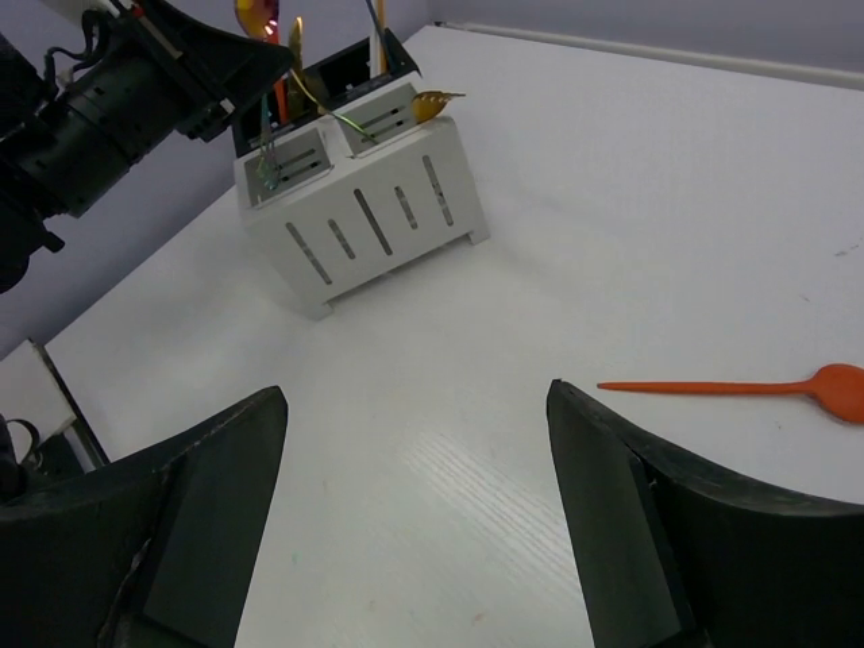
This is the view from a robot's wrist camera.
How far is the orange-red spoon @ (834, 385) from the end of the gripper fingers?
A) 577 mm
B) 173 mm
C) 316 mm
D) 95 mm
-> C
